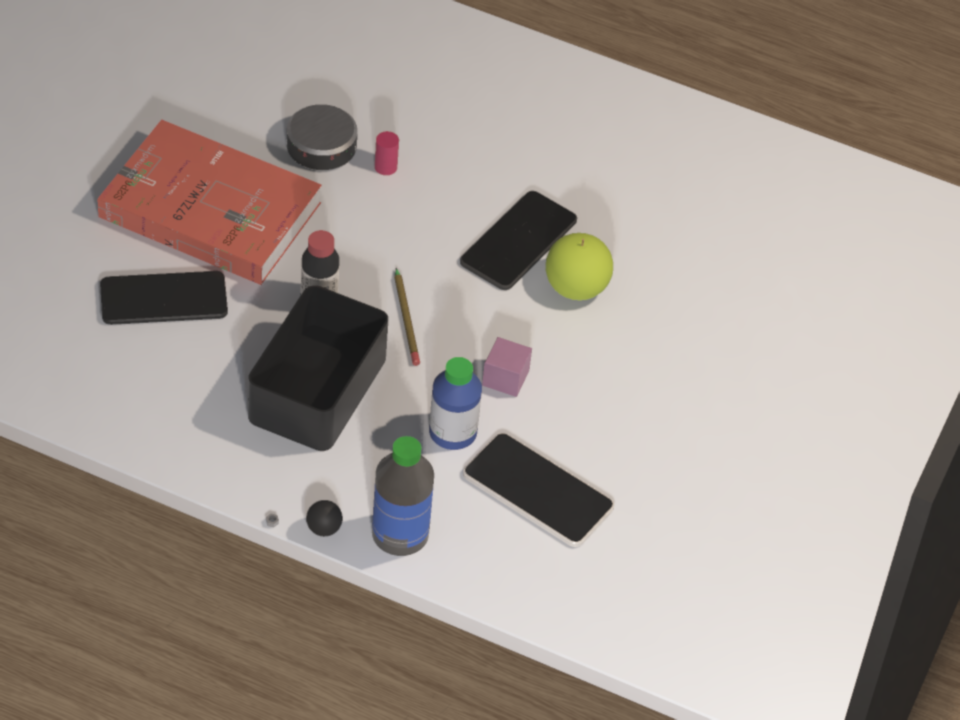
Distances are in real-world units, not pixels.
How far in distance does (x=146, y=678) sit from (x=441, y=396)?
80.3cm

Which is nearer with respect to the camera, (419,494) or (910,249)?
(419,494)

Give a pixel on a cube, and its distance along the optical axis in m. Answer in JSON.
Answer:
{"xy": [507, 366], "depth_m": 3.261}

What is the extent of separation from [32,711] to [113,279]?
0.68 m

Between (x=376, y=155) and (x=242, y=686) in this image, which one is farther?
(x=242, y=686)

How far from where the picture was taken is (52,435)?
10.528 feet

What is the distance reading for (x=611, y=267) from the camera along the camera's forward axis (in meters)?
3.36

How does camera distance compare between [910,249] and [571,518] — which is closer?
[571,518]

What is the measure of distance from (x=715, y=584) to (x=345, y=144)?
0.73 meters

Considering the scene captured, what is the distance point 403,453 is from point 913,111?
1746 millimetres

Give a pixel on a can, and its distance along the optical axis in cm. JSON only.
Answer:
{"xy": [321, 137], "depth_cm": 347.8}

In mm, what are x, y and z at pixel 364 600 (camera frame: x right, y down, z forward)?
(-154, 320, 3872)

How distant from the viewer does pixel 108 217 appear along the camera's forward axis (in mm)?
3411

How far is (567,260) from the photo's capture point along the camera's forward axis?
333.6 cm

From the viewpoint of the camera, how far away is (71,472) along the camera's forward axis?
3975 millimetres

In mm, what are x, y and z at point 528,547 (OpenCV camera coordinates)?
(53, 204, 3155)

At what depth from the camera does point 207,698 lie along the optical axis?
3.76 meters

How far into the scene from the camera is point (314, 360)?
329.8 cm

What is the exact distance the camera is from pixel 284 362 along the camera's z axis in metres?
3.29
